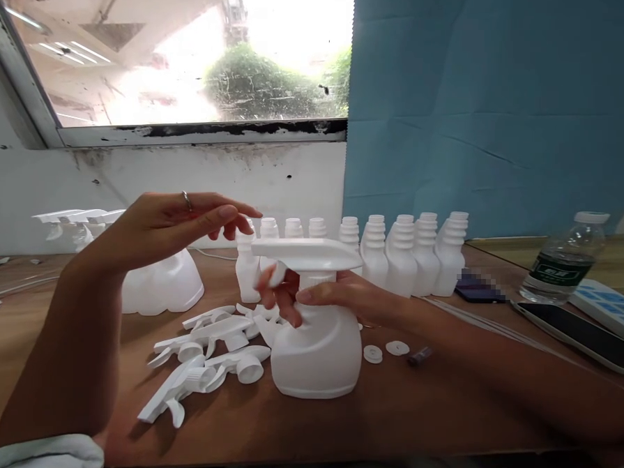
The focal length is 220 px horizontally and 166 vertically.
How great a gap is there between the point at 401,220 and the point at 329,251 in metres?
0.275

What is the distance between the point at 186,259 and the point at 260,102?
0.581m

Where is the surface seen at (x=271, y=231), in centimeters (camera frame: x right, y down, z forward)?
(-7.5, -0.5, 39.6)

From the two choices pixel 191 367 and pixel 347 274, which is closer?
pixel 347 274

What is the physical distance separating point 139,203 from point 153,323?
14.94 inches

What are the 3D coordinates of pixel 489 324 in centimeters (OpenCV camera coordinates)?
(29.2, 19.9, 38.5)

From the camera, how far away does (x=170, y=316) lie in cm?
41.1

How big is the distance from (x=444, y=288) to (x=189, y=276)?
0.514m

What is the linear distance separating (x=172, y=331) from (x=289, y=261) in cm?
36.3

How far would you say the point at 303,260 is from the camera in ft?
0.573

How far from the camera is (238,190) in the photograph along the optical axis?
65.7 cm

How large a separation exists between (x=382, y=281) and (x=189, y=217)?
362 mm

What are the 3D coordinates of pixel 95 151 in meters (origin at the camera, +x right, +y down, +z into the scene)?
(-0.609, -0.307, 0.585)

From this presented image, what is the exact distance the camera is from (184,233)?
169 millimetres

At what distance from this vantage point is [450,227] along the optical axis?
1.417 feet

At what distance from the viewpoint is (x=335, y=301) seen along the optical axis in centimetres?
16.6

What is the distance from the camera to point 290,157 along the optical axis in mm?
628

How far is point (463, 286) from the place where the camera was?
0.503m

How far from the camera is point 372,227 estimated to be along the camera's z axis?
1.352ft
